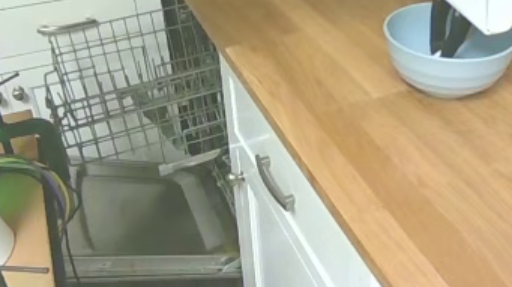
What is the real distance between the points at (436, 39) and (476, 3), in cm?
12.9
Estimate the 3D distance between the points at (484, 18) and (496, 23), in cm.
1.7
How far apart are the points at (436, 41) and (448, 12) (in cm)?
4.8
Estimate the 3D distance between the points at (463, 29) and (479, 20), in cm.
6.2
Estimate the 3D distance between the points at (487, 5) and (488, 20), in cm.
1.9
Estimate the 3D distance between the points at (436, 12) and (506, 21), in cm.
13.4
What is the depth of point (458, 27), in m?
0.796
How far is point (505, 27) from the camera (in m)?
0.733
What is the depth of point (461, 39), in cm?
81.9
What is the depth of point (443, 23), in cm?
84.8
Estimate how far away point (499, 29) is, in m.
0.730
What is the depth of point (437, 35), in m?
0.857
